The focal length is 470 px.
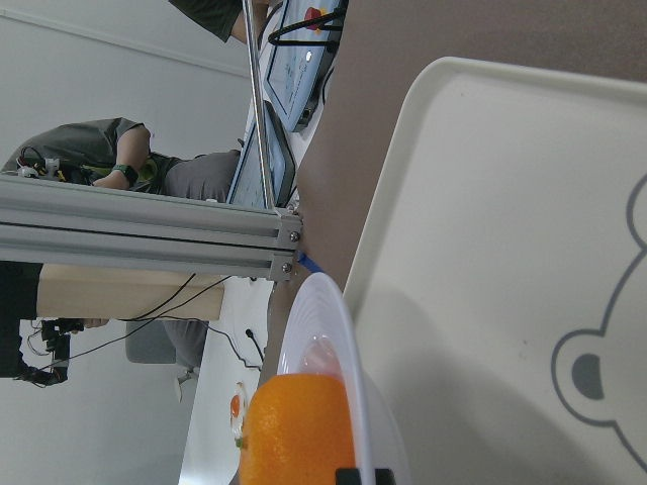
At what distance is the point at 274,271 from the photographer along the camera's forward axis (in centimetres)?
44.3

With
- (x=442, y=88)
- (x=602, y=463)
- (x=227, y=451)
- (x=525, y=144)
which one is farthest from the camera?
(x=227, y=451)

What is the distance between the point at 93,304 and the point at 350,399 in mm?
1025

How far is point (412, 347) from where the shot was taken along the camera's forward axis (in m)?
0.277

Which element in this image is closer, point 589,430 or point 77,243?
point 589,430

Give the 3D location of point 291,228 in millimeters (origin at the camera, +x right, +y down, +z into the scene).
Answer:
(-30, -11, 436)

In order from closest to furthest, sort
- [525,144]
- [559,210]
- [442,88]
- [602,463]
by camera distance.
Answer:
[602,463]
[559,210]
[525,144]
[442,88]

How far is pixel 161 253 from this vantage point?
0.408 meters

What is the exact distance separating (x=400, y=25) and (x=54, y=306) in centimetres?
99.1

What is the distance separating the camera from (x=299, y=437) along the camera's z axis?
0.563 ft

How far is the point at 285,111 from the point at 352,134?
408mm

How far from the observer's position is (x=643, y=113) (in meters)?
0.168

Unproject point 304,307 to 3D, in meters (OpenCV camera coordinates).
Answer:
(-0.011, 0.039, 0.270)

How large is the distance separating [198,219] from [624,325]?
0.327 m

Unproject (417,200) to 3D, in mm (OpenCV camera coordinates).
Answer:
(57, -25, 286)

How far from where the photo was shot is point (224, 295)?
3.597 feet

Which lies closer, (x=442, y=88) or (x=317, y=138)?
(x=442, y=88)

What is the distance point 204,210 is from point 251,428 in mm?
254

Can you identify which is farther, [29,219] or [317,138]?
[317,138]

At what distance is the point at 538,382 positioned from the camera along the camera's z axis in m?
0.197

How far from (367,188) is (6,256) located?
28.7 centimetres

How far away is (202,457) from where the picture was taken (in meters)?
1.108

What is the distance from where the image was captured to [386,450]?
186 millimetres
